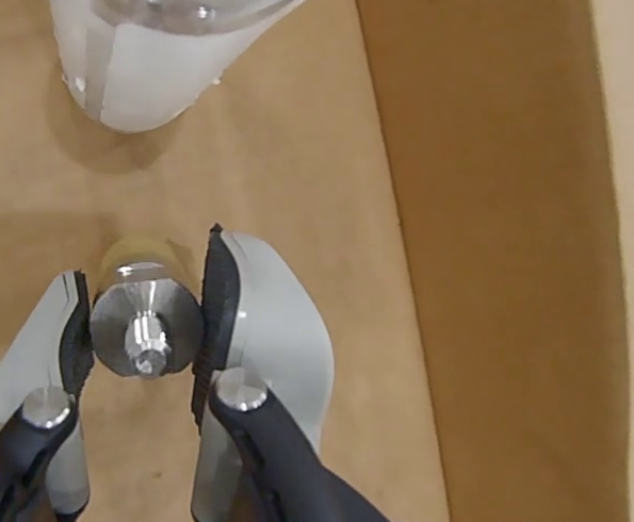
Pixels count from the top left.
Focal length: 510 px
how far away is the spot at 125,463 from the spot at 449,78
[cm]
14.6 cm

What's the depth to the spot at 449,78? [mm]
146 mm

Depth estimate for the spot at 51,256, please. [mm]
137 mm

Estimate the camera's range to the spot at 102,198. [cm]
14.1 cm

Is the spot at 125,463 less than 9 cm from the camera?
No

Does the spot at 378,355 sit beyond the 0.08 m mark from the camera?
Yes

